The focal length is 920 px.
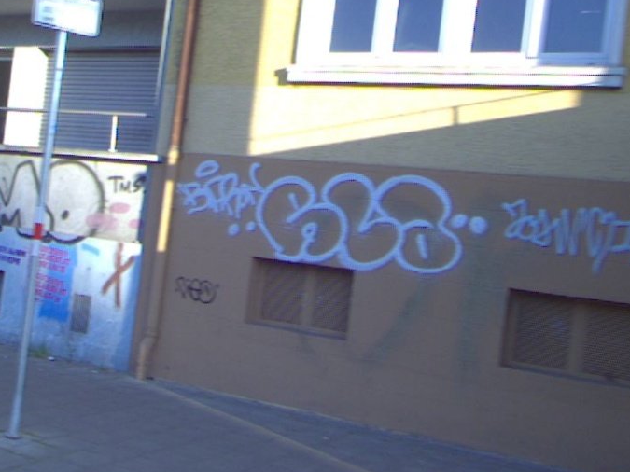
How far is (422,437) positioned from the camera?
25.0 feet

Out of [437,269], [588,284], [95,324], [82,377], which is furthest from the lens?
[95,324]

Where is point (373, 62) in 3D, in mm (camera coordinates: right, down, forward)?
(496, -1470, 8285)

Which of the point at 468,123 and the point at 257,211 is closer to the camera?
the point at 468,123

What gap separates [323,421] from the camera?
25.6 ft

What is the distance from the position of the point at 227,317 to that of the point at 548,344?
9.09 ft

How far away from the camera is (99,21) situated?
5668 millimetres

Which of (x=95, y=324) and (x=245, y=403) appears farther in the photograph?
(x=95, y=324)

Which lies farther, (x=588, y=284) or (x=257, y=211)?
(x=257, y=211)

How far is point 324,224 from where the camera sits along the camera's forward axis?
26.6 ft

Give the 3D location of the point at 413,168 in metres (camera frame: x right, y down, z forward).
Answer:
(0.80, -0.54, 7.86)

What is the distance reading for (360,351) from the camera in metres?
7.88

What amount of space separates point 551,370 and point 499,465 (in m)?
0.89

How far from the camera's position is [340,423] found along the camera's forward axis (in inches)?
307

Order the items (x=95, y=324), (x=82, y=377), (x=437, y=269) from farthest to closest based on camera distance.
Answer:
(x=95, y=324) → (x=82, y=377) → (x=437, y=269)

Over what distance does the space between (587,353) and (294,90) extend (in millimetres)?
3252

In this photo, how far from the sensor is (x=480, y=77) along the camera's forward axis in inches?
300

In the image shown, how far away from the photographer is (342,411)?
26.0ft

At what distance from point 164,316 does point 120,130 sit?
2.86 meters

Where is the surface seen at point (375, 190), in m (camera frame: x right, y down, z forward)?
(0.49, -0.36, 7.92)

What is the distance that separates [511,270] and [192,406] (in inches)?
109

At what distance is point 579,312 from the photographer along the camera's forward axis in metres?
7.41

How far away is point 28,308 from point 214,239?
7.85 ft
